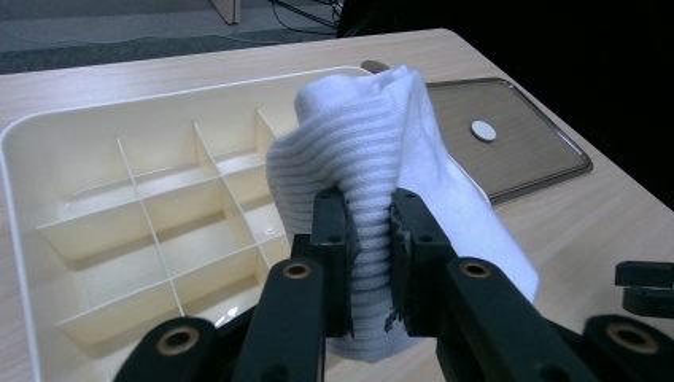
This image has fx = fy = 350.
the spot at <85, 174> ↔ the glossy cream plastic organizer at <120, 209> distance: 6.8 centimeters
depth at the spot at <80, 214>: 26.5 centimeters
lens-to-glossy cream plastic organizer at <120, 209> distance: 23.6 centimeters
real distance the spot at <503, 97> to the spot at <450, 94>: 10.2 centimeters
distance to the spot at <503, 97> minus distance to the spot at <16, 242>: 36.9 centimeters
